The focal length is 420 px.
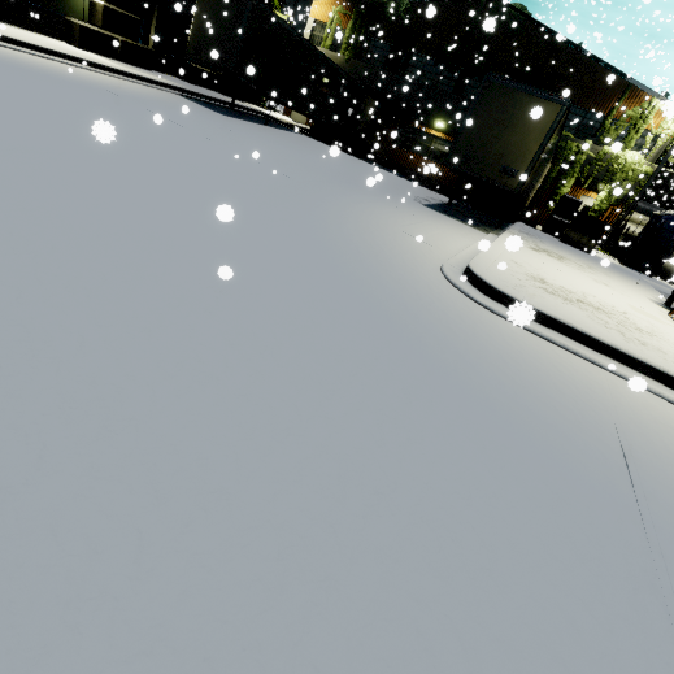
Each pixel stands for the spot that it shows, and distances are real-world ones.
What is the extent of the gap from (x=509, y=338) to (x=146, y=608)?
17.3 ft

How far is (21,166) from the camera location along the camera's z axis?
4587 mm

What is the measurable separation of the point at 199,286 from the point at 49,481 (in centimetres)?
227

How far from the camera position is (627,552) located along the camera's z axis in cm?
282

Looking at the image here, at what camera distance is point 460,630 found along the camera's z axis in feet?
6.25

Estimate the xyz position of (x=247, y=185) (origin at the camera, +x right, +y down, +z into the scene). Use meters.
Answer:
(-1.74, -2.91, 7.87)

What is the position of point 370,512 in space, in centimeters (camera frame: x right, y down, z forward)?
(18, 95, 227)

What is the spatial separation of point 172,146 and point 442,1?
26.0 m

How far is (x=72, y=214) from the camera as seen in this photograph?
4.01m

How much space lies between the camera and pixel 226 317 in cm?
343

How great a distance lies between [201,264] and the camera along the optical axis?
4.14 m

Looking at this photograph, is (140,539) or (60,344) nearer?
(140,539)

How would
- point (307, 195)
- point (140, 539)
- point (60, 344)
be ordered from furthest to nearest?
1. point (307, 195)
2. point (60, 344)
3. point (140, 539)

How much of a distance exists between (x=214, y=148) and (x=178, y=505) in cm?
998

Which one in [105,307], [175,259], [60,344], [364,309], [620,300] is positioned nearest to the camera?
[60,344]

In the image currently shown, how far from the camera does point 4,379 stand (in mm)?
2064

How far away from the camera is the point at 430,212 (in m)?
14.0

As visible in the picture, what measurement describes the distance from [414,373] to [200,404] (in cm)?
205

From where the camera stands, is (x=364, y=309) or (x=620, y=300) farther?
(x=620, y=300)

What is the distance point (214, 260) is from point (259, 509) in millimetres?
3014

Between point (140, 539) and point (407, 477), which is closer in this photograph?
point (140, 539)

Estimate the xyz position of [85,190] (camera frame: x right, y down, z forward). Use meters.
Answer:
(-2.95, -1.71, 4.68)

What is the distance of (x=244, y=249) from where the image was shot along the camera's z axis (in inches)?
193
